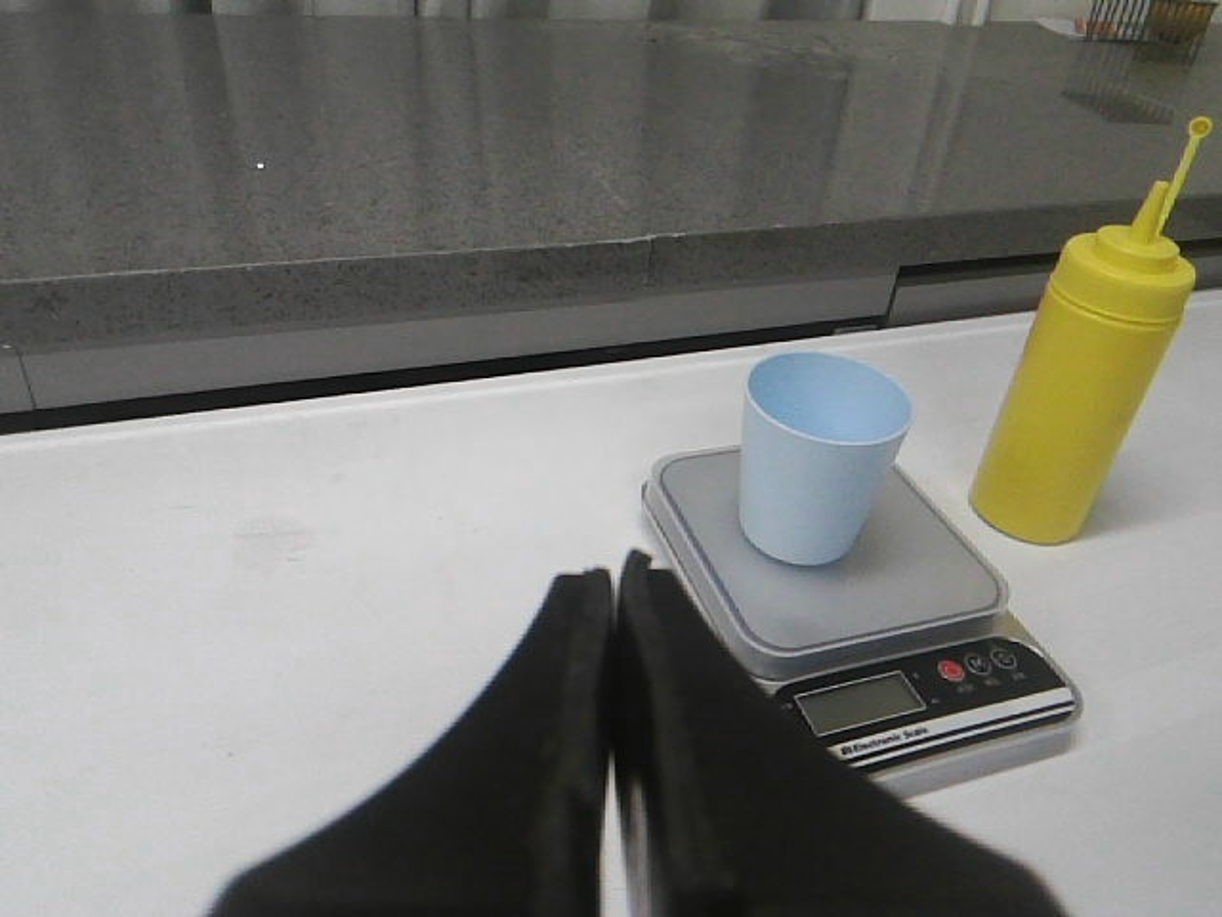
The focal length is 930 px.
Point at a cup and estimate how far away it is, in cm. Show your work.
Location: (825, 419)
Edge pixels: (763, 550), (848, 358)
Size in the image = √((848 − 763)² + (550 − 358)²) = 210 px
True size ≈ 10.0 cm
Distance = focal length × true size / size in the image = 930 × 10.0 / 210 = 44.3 cm
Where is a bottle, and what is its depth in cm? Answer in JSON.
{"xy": [1110, 314], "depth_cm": 44.4}
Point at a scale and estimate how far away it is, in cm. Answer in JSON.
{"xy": [892, 648], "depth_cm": 42.7}
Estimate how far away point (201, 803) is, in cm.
36.6
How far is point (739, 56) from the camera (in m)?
1.043
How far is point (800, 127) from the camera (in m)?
0.833
